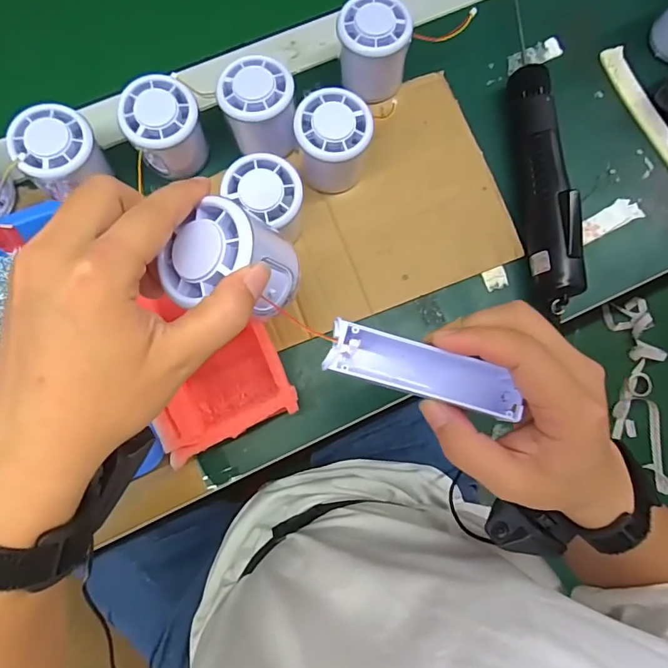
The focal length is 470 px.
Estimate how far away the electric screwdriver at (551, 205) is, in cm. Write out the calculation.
Edge pixels: (525, 65), (560, 314)
True size across the view: about 20.4 cm
Size in the image = sqrt((560 - 525)^2 + (314 - 65)^2) = 251 px
Distance from the camera = focal length * true size / size in the image = 470 * 20.4 / 251 = 38.2 cm
